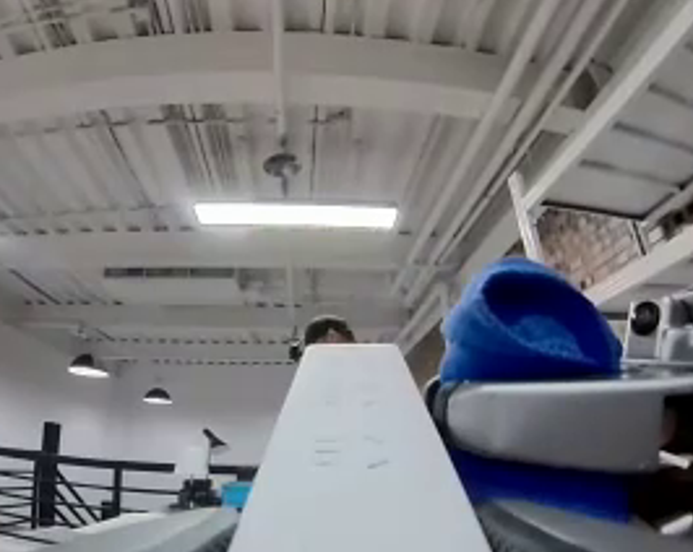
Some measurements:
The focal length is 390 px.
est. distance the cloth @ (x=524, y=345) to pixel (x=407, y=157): 255 centimetres.
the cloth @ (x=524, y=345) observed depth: 12 centimetres.
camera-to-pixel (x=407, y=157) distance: 252 centimetres.
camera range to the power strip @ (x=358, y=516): 9 centimetres.
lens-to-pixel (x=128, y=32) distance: 162 centimetres.
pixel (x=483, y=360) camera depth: 13 centimetres.
